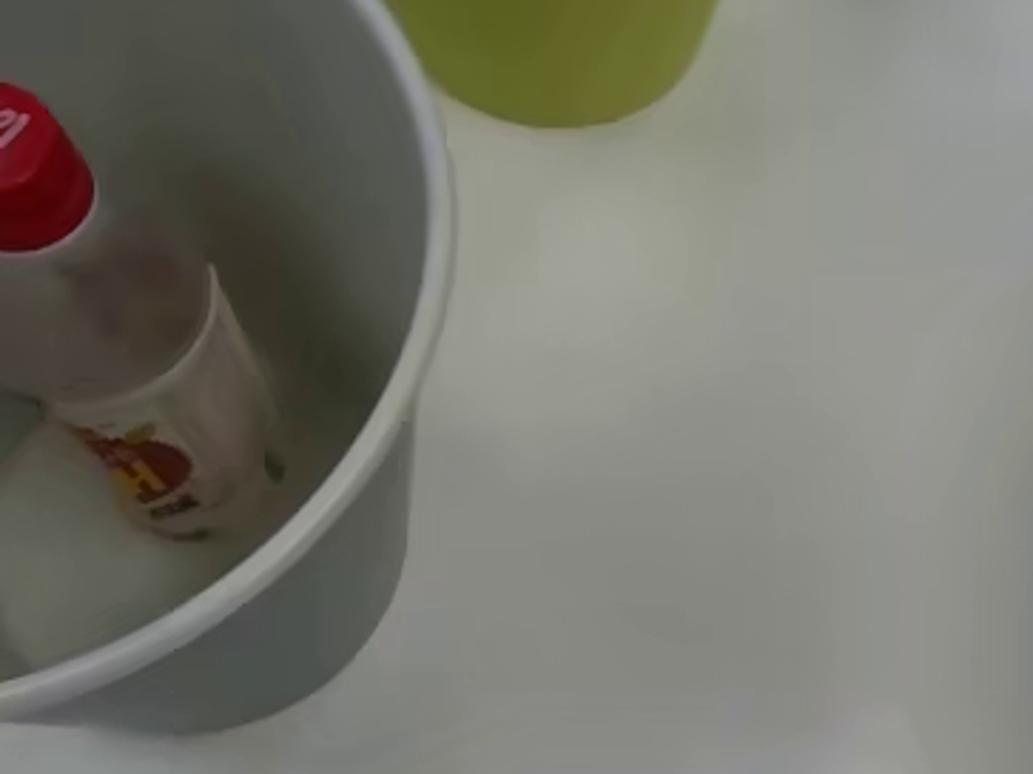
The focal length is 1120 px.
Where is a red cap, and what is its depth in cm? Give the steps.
Pixel: (41, 186)
Opposite edges: (42, 106), (42, 246)
Span in the image = 246 - 106 = 140 px
Real span ≈ 3.1 cm
Distance from the camera = focal length × real span / span in the image = 1120 × 3.1 / 140 = 24.8 cm
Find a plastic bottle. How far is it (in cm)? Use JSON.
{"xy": [135, 345], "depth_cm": 29.2}
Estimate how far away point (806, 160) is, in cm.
53.1
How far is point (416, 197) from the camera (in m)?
0.25
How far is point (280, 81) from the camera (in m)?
0.30
